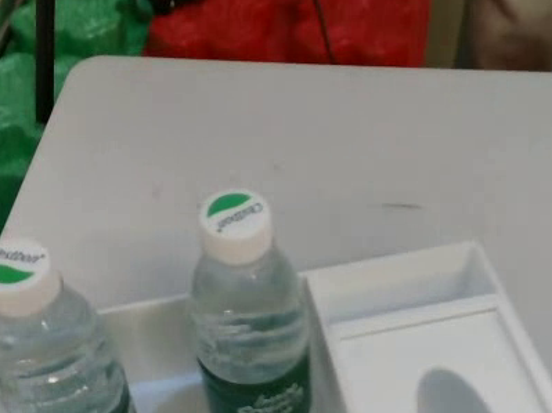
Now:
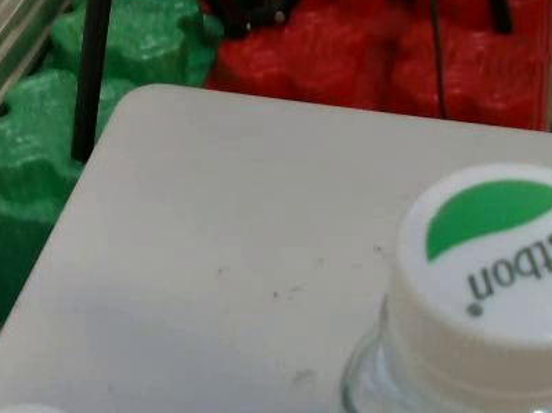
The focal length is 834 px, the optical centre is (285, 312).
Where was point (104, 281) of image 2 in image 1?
[68, 209]
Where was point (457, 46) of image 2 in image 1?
[345, 5]
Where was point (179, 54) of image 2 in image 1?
[118, 31]
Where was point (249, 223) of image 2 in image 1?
[176, 158]
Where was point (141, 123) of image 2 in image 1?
[88, 89]
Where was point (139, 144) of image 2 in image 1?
[87, 106]
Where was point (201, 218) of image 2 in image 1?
[138, 158]
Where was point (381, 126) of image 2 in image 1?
[276, 75]
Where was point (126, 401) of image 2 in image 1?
[91, 291]
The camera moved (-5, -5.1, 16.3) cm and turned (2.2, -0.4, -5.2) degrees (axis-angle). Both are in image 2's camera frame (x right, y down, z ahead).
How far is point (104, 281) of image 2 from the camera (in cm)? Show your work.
Same point in image 1: (68, 209)
Lens distortion: small
Without the rotation = (68, 209) rotated by (-2.2, 0.4, 5.2) degrees = (84, 223)
Shift in y = 223 - 281 = -58 px
Pixels from centre = 223 - 312 = -89 px
Depth = (focal length · move down - pixels from centre · move ahead) / shift = (834 · (-5.1) - (-89) · 16.3) / (-58) = (-4253.4 - (-1450.7)) / (-58) = -2802.7 / (-58) = 48.3 cm
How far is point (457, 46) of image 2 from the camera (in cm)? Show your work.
Same point in image 1: (345, 5)
Lens distortion: small
Without the rotation = (345, 5) rotated by (-2.2, 0.4, 5.2) degrees = (376, 47)
Shift in x = 376 - 457 = -81 px
Pixels from centre = 376 - 285 = 91 px
Depth = (focal length · move right - pixels from centre · move ahead) / shift = (834 · (-5) - 91 · 16.3) / (-81) = (-4170 - 1483.3) / (-81) = -5653.3 / (-81) = 69.8 cm
